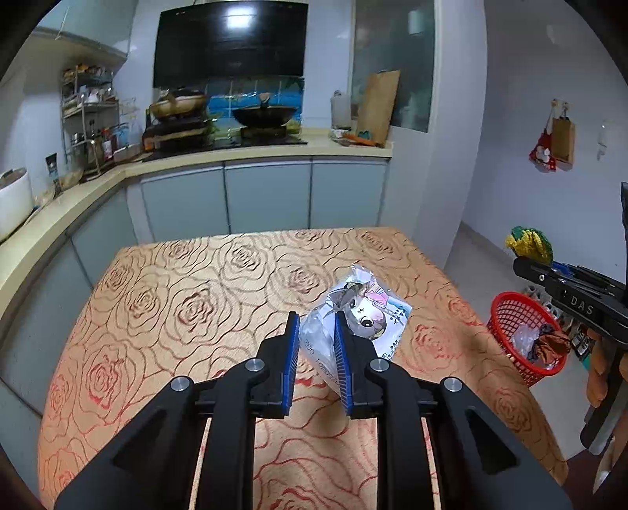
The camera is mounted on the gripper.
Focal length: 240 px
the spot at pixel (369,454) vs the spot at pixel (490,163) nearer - The spot at pixel (369,454).
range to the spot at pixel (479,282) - 1.466 m.
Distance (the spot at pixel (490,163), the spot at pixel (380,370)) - 2.427 m.
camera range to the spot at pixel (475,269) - 1.604 m.
